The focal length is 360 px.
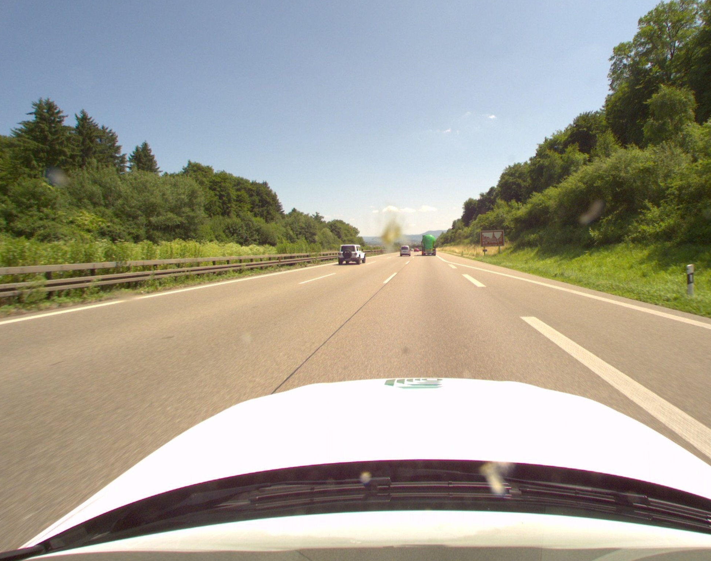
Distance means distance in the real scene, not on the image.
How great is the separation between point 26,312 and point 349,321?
8267mm

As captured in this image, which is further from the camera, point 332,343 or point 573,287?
point 573,287

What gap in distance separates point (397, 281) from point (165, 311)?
918 centimetres

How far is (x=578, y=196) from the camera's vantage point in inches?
1034

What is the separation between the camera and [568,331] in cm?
580

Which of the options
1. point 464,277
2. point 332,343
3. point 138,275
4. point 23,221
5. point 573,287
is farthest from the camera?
point 23,221

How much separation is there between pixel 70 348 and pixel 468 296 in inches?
349

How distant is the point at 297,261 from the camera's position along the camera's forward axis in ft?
99.0

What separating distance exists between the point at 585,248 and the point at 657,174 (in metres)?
6.27

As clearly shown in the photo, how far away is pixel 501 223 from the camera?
53626 mm

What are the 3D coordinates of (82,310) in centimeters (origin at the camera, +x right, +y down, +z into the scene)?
(-699, 69, 1066)

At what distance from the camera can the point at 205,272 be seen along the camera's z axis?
1825 cm

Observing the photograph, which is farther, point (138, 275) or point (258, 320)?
point (138, 275)

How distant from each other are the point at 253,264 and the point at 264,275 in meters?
1.59

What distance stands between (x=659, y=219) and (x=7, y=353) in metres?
23.8

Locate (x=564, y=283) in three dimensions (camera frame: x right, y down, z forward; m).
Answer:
(8.18, 0.15, 12.97)

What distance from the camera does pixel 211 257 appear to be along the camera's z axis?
67.7 feet

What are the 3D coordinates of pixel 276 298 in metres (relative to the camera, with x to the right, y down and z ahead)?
(-2.34, 0.51, 11.66)

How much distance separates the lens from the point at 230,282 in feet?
59.4

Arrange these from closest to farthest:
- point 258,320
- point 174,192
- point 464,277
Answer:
1. point 258,320
2. point 464,277
3. point 174,192

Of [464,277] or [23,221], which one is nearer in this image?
[464,277]

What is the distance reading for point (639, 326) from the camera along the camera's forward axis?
5.88m

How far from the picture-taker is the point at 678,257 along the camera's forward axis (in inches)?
494
